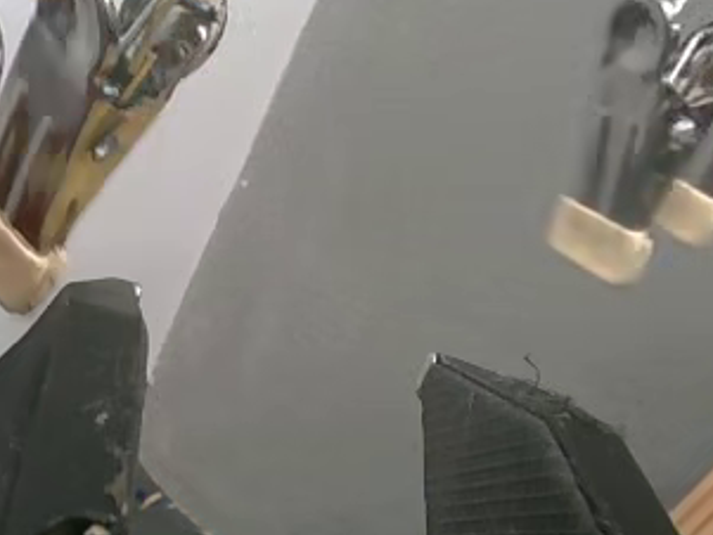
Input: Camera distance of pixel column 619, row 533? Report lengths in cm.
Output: Relative to the camera, pixel column 619, row 533 sits at a depth of 7.3 cm.
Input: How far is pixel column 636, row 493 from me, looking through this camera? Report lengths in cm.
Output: Measured from the camera, pixel column 636, row 493 is 7.9 cm away.
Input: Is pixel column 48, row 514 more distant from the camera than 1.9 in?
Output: Yep
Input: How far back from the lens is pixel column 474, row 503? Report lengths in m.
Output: Pixel column 474, row 503 lies at roughly 0.089 m from the camera.
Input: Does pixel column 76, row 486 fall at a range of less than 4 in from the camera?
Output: Yep
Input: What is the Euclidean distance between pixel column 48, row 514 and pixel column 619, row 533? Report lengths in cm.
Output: The real-world distance between pixel column 48, row 514 and pixel column 619, row 533 is approximately 4.2 cm.
